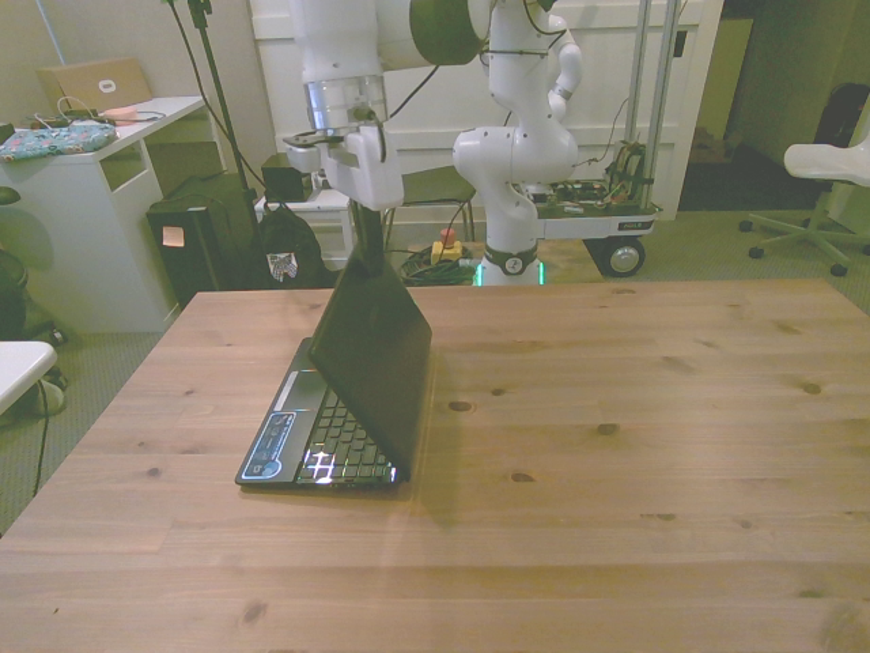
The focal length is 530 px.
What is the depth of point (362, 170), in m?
0.534
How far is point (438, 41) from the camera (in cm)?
54.8
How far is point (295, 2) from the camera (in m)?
0.517
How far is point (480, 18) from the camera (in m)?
0.552
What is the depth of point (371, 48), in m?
0.548
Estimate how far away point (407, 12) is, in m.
0.549
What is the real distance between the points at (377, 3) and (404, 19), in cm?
3.9
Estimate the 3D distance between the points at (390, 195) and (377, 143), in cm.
5.1
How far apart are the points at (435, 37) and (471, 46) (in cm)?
4.2
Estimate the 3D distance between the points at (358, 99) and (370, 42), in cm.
5.8
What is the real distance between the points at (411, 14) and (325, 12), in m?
0.090
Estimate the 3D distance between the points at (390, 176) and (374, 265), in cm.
14.9
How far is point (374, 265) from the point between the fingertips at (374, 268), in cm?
1.1
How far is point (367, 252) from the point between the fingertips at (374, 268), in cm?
3.0
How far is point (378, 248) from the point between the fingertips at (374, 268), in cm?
3.2
